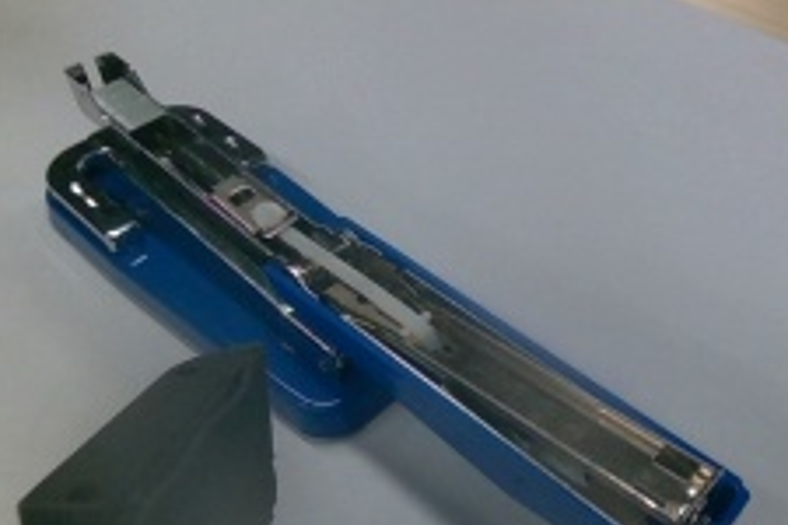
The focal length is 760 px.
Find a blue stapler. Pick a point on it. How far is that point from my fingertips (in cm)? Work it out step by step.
Where the fingertips would meet: pixel (555, 393), depth ≈ 11.2 cm
Blue stapler: pixel (253, 267), depth ≈ 18.9 cm
Forward = object depth − fingertip depth = 18.9 − 11.2 = 7.7 cm
Right of the fingertips ≈ -6.9 cm
Down from the fingertips ≈ -2.6 cm
Straight-line distance = √(forward² + right² + down²) = √(7.7² + (-6.9)² + (-2.6)²) = 10.7 cm
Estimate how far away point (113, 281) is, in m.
0.214
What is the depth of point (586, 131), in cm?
26.6
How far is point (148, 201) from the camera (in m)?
0.208
